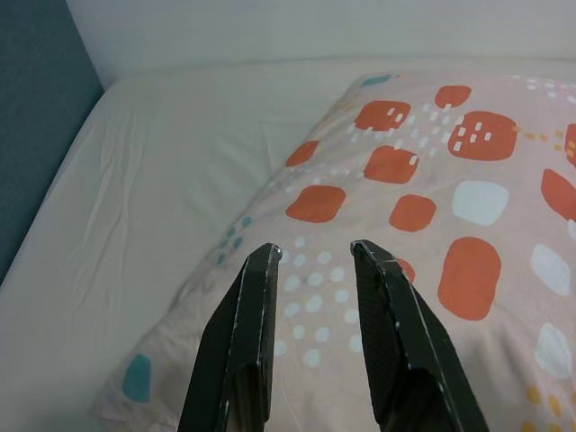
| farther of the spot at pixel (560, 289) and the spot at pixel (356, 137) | the spot at pixel (356, 137) |
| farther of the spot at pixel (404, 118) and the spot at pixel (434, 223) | the spot at pixel (404, 118) |
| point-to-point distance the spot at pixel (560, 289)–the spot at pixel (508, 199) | 9.1 cm |
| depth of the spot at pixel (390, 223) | 35.2 cm |
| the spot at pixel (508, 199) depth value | 35.3 cm |
